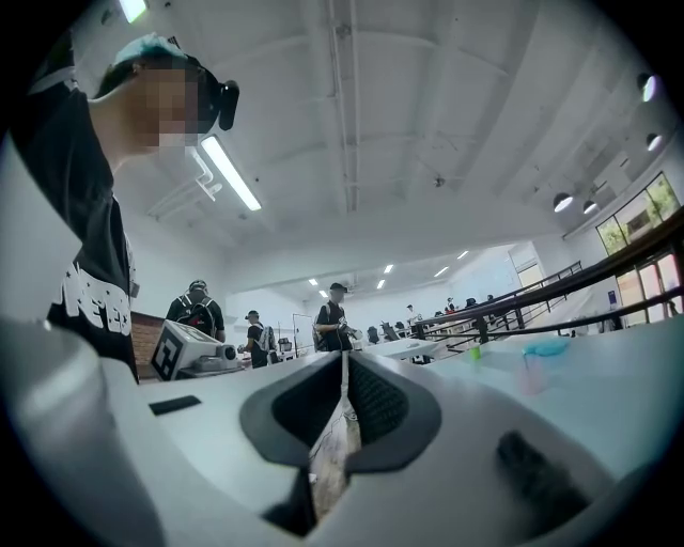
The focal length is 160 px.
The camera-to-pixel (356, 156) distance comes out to 6 ft.
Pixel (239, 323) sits 10 ft from the camera.
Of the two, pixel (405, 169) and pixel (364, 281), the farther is pixel (364, 281).
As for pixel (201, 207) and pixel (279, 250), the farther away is pixel (279, 250).
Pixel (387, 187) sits 9 ft from the camera.
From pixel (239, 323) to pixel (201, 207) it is 8 ft.
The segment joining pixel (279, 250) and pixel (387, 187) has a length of 8 ft.
